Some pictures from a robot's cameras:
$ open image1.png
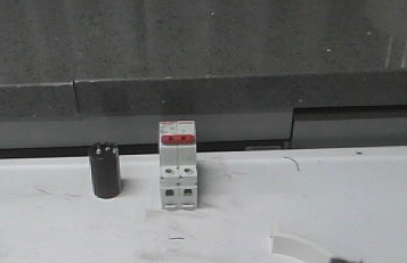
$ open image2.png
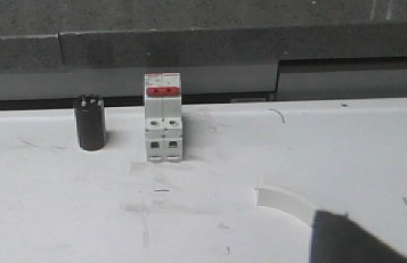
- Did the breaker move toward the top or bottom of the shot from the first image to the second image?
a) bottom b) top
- b)
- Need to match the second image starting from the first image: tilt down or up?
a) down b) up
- a)
